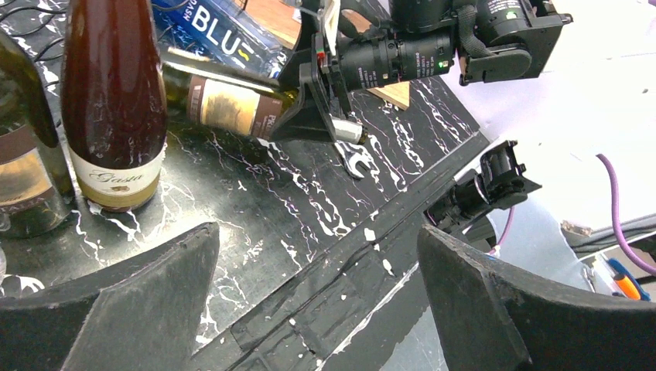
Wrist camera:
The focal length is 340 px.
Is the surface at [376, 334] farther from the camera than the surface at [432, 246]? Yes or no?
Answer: Yes
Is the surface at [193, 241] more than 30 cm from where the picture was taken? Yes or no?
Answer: No
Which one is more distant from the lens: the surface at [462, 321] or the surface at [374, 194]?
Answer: surface at [374, 194]
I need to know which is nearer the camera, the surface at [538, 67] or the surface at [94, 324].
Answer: surface at [94, 324]
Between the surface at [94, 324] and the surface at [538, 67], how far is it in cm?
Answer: 37.3
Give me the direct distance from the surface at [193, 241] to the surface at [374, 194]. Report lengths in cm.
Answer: 43.7
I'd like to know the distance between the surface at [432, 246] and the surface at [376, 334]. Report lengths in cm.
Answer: 34.5
